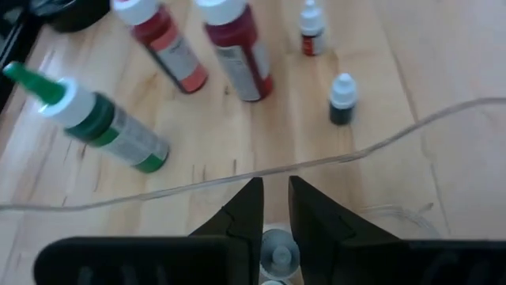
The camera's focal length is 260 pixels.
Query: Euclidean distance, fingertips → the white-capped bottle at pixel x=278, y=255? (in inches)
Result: 1.1 inches
